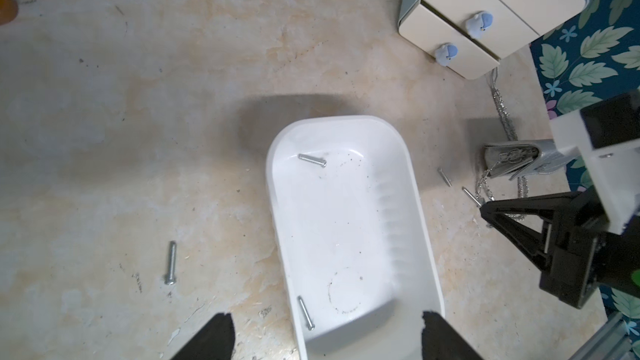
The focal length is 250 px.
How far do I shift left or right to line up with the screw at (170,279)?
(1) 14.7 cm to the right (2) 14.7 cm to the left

2

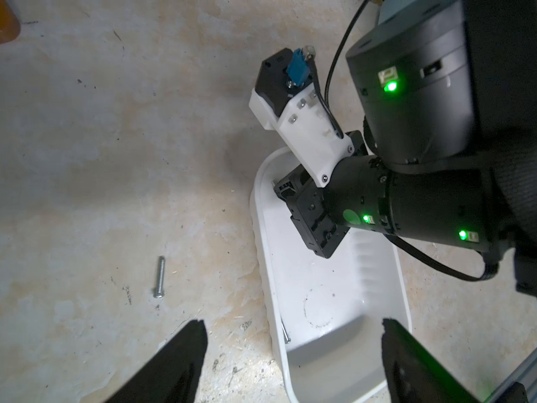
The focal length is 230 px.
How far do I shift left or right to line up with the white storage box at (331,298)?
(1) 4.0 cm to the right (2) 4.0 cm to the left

1

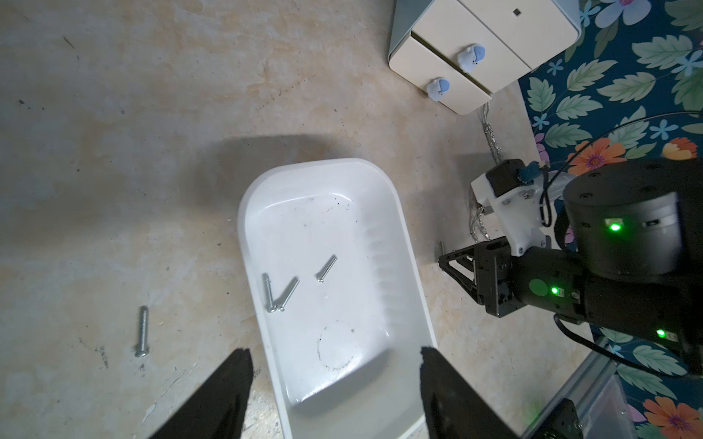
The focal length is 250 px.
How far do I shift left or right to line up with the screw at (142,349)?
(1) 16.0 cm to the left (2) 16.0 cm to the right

1

